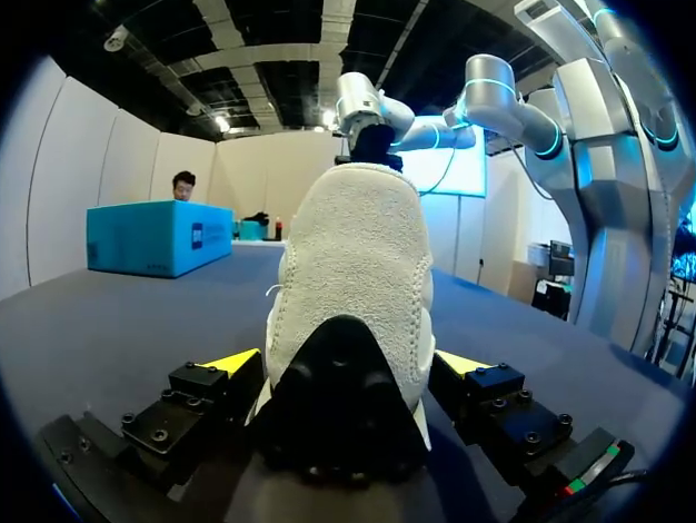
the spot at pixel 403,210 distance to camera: 7.2 centimeters
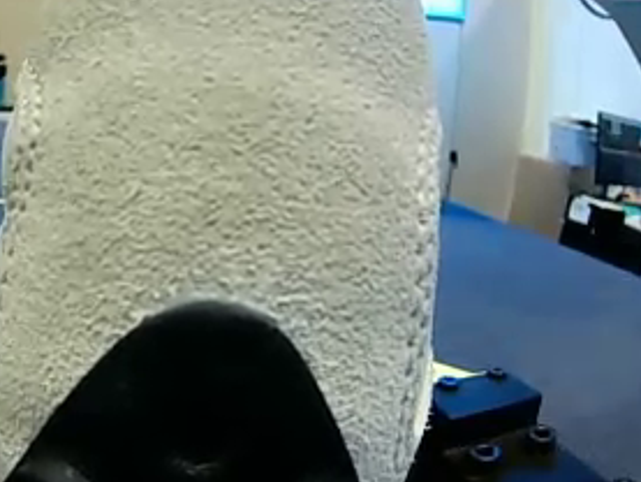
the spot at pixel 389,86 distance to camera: 6.9 centimeters
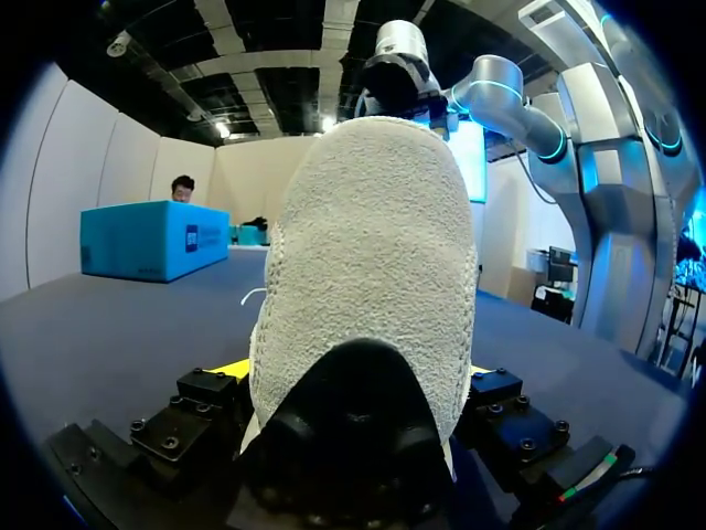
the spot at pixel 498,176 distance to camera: 245.0 centimeters
